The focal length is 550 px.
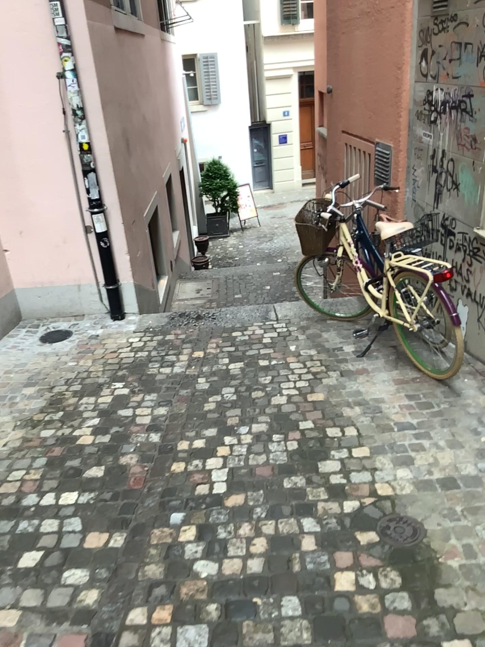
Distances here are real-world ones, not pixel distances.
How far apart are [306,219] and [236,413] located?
71.4 inches

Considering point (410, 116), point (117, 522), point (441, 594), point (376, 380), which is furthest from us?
point (410, 116)

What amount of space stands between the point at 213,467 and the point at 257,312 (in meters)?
2.33

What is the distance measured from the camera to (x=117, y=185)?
15.2 feet

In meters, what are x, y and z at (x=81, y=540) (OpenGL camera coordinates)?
(-0.68, -0.91, -2.31)

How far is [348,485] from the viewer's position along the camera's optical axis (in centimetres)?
250

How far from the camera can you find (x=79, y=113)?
4.25 metres

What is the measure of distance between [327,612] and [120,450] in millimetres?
1460

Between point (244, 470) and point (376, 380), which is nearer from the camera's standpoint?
point (244, 470)

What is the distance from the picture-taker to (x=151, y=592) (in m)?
2.04

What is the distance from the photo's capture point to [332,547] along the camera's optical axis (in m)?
2.14

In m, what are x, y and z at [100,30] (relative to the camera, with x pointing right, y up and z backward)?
(-1.16, 2.39, -4.44)

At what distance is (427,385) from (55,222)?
3.27 metres

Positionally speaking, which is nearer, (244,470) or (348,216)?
(244,470)

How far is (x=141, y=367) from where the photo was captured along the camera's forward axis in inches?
156

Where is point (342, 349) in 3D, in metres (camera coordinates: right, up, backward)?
(0.72, -0.18, -3.96)

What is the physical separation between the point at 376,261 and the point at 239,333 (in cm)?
123

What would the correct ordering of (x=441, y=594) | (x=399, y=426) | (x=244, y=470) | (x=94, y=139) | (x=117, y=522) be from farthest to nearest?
(x=94, y=139), (x=399, y=426), (x=244, y=470), (x=117, y=522), (x=441, y=594)

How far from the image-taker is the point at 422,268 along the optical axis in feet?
11.9

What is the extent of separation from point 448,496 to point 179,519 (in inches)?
45.6

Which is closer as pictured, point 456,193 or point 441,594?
point 441,594

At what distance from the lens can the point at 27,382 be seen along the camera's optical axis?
3.81 meters

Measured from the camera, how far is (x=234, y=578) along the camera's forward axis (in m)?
2.06
